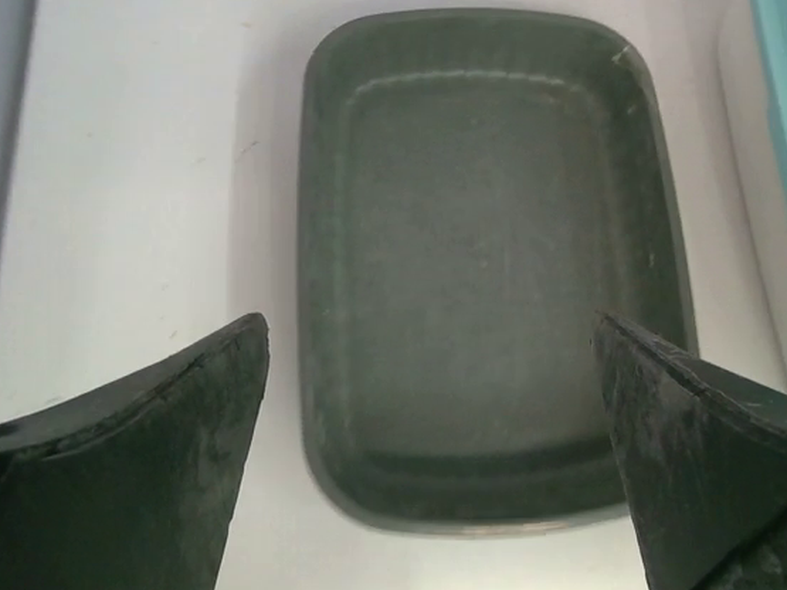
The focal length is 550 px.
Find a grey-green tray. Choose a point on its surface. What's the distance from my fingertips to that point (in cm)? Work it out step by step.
Where the fingertips would meet: pixel (428, 326), depth ≈ 14.9 cm
Grey-green tray: pixel (487, 200), depth ≈ 43.6 cm
Ahead = object depth − fingertip depth = 43.6 − 14.9 = 28.7 cm
Right of the fingertips ≈ 4.2 cm
Down from the fingertips ≈ -6.3 cm
Total distance = √(ahead² + right² + down²) = √(28.7² + 4.2² + (-6.3)²) = 29.7 cm
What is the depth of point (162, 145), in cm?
42.7
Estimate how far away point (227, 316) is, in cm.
39.9
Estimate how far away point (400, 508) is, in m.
0.336
